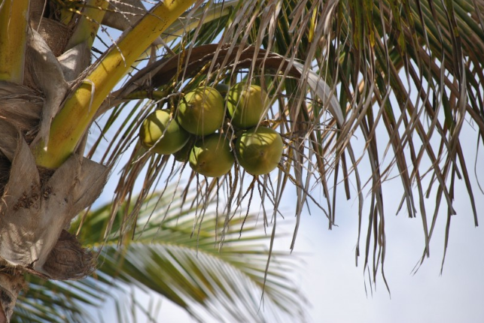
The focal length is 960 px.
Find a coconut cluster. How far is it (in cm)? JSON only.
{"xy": [210, 132], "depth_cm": 408.5}
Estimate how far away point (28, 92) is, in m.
4.04
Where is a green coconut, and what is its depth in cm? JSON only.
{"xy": [163, 132], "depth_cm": 404.3}
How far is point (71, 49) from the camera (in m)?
4.29
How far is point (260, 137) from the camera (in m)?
4.03
